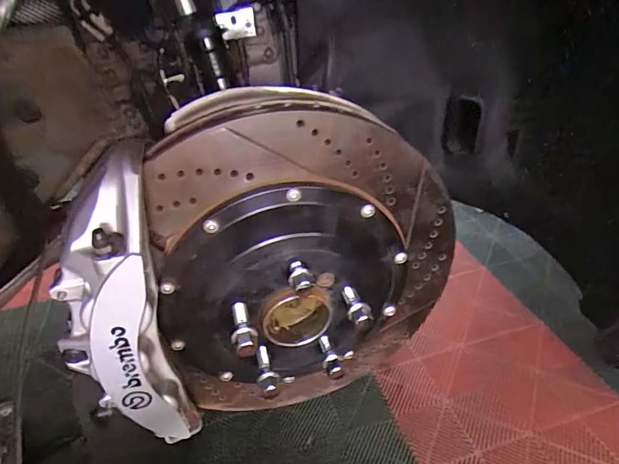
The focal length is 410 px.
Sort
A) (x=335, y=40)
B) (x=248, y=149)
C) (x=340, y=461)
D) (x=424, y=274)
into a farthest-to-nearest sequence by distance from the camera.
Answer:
(x=340, y=461), (x=335, y=40), (x=424, y=274), (x=248, y=149)

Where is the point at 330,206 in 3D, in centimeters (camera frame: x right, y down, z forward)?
(1.8, -2.3, 36.3)

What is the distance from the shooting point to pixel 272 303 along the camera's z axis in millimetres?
379

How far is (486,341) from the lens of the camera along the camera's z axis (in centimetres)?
164.9

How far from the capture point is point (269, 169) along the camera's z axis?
0.344 m

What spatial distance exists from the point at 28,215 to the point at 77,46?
26.0cm

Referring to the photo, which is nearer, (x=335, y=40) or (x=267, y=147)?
(x=267, y=147)

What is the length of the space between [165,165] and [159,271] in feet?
0.316

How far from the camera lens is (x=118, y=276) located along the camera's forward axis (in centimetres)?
30.0

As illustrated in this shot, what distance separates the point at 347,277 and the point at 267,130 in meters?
0.157

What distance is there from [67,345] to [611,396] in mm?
1718

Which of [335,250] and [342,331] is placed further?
[342,331]

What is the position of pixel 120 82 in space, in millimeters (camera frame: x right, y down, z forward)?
(-268, -213, 587)

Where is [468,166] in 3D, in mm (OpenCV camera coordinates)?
(259, -106, 674)

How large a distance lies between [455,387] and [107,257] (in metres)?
1.495

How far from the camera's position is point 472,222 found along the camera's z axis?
7.109 feet

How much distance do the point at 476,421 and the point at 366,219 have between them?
131.8 centimetres

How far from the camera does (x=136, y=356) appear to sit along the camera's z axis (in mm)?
341

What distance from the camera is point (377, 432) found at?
1.366 m

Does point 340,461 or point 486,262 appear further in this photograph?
point 486,262

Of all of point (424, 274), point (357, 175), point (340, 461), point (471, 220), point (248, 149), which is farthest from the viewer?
point (471, 220)

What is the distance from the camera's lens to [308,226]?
355 mm

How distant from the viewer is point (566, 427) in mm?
1361
